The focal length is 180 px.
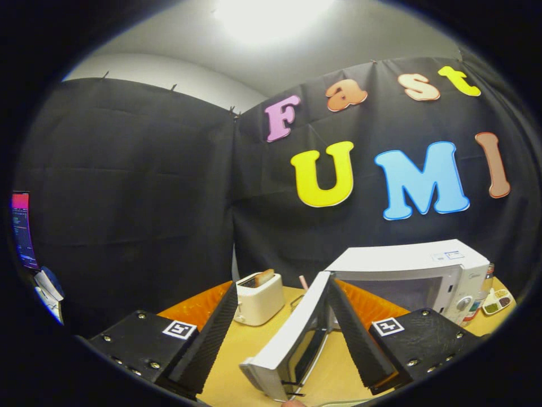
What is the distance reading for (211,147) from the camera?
3.365 ft

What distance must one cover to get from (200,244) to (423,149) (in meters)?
1.136

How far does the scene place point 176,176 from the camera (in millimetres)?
852

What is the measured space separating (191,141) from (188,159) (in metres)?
0.127

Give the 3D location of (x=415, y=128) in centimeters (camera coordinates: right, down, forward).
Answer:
(56.2, -35.7, 50.6)

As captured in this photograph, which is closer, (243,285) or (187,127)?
(243,285)

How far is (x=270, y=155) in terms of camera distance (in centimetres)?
99.8

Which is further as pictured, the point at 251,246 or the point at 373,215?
the point at 251,246

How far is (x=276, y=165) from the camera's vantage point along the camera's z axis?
0.960 metres

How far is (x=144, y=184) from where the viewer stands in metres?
0.724

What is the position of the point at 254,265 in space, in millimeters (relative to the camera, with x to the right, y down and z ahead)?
(-99, 404, 991)

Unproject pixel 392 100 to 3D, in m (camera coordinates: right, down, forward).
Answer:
(0.522, -0.537, 0.557)

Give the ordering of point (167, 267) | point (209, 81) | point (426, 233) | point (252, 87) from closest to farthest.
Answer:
point (426, 233)
point (167, 267)
point (209, 81)
point (252, 87)

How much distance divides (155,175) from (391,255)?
1.015 meters

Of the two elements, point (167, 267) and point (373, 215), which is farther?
point (167, 267)

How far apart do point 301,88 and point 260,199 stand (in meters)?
0.819

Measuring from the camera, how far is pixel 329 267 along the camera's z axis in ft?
1.383

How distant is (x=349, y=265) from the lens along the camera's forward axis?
15.89 inches

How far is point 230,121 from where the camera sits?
114.9 centimetres

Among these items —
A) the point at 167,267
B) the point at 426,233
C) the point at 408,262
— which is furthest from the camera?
the point at 167,267

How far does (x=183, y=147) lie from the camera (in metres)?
0.888

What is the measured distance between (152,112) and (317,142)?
913mm

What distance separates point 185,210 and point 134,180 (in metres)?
0.321
